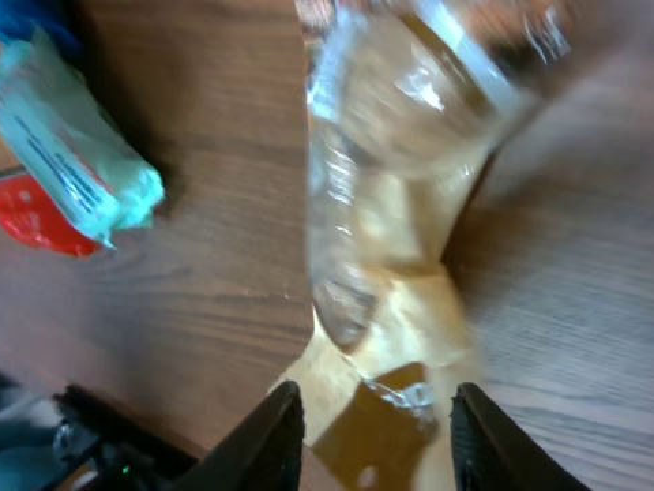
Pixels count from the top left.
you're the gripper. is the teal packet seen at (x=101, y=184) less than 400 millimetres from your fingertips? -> Yes.
